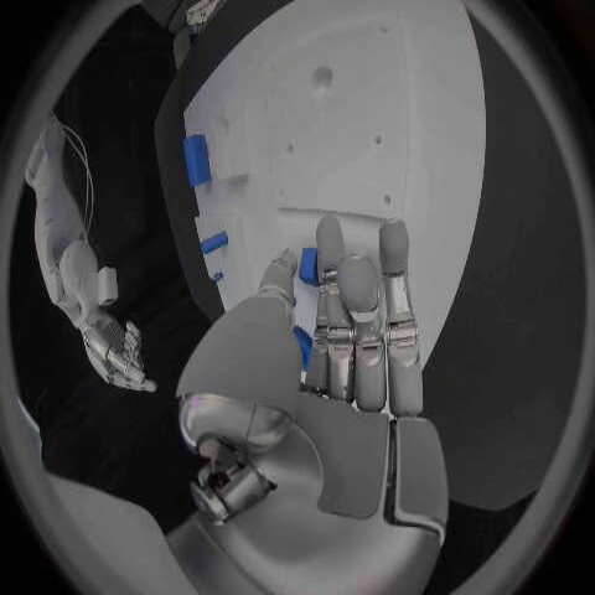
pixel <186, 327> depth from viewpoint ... 107.2 centimetres.
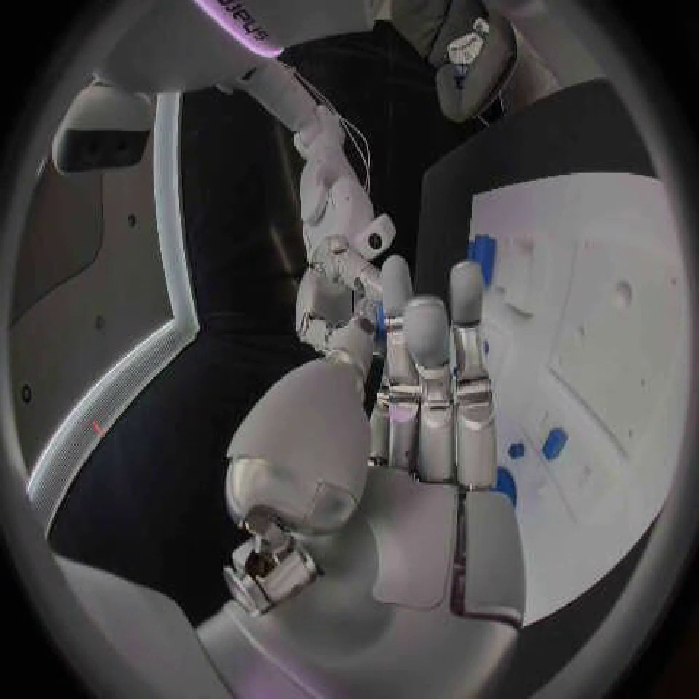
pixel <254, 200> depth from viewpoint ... 97.4 centimetres.
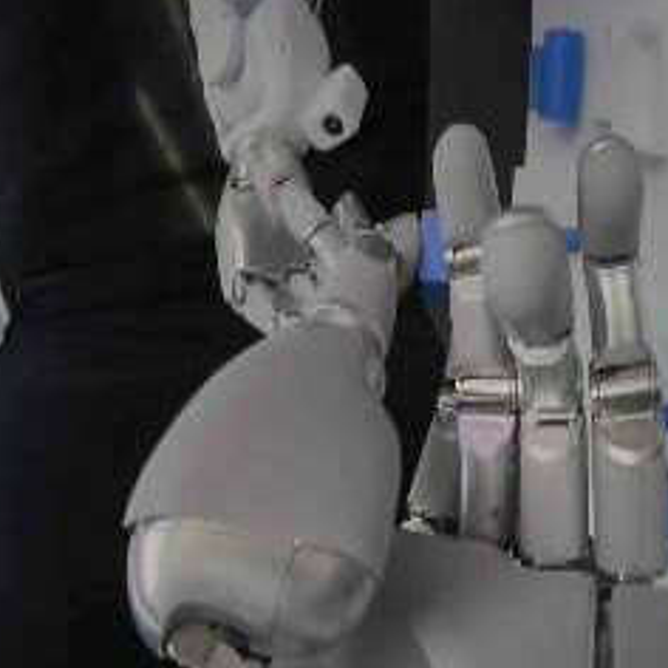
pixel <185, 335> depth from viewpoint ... 142.3 centimetres.
